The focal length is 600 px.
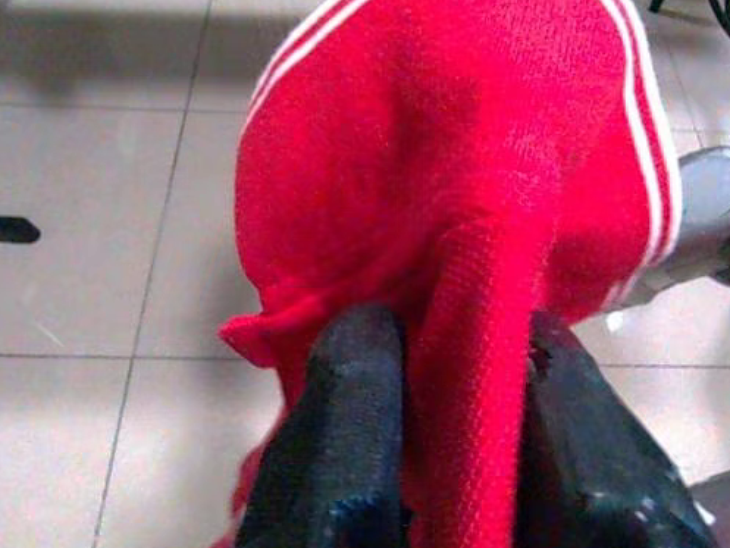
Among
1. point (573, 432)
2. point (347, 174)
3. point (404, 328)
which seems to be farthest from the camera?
point (347, 174)

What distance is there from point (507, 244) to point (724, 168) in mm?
385

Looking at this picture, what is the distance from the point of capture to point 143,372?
3.162ft

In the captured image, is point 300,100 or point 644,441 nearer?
point 644,441

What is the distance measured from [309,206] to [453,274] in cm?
6.0

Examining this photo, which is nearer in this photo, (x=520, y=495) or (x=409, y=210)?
(x=520, y=495)

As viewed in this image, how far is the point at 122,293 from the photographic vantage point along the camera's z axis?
1.02m

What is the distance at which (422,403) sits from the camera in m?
0.07

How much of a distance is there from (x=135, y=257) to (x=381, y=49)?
1.02 meters

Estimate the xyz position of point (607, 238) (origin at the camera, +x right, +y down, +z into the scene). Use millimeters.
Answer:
(46, -7, 111)

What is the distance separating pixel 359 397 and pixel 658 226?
7.7 centimetres

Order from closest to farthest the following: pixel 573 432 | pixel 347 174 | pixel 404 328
pixel 573 432 → pixel 404 328 → pixel 347 174

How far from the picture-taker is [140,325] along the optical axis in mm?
999

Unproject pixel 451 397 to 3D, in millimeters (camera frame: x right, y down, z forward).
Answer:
(10, 14, 66)

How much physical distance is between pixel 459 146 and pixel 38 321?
1.06 metres

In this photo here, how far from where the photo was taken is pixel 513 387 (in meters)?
0.06

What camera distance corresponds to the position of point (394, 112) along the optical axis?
0.11 meters

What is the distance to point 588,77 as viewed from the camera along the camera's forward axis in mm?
99

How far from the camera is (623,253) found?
11.2cm

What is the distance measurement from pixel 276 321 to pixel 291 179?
3.2cm

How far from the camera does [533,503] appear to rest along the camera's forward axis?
0.195 feet

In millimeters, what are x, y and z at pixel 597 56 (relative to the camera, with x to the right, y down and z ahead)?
(39, -37, 100)
